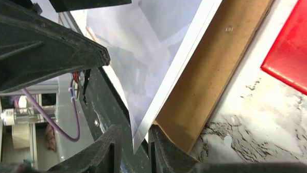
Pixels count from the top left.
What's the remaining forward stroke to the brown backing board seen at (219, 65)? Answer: 0.008 meters.
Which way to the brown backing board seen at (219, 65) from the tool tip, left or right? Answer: Right.
